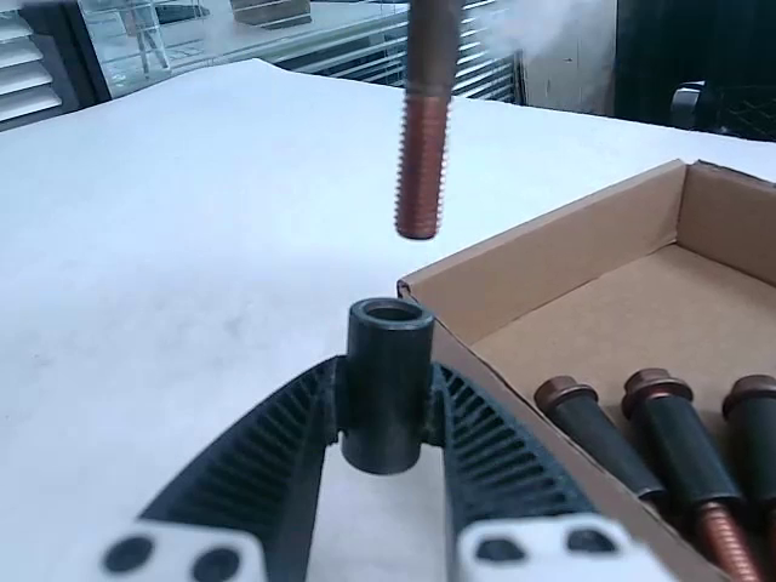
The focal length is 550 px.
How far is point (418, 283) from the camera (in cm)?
19.5
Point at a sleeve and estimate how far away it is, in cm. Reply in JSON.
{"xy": [391, 382], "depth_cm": 11.6}
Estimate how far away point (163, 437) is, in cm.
18.4
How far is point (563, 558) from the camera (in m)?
0.075
